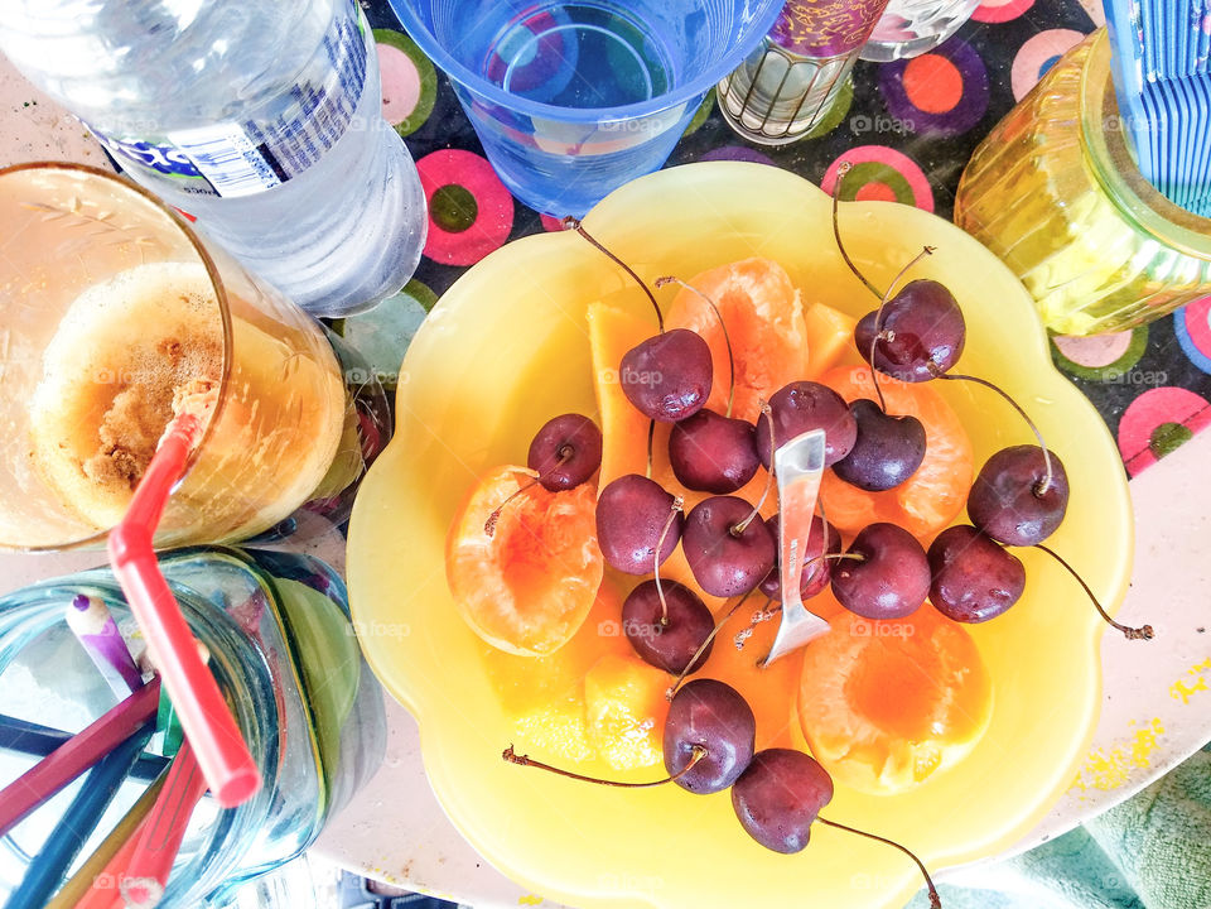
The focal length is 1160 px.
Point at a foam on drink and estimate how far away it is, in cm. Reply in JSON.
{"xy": [121, 381], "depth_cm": 28.7}
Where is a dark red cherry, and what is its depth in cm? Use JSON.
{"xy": [709, 734], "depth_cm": 29.1}
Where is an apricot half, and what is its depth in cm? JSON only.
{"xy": [892, 700], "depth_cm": 31.1}
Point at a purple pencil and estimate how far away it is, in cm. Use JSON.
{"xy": [104, 643], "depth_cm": 25.7}
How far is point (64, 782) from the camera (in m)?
0.243
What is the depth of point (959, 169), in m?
0.369
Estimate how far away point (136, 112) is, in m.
0.265
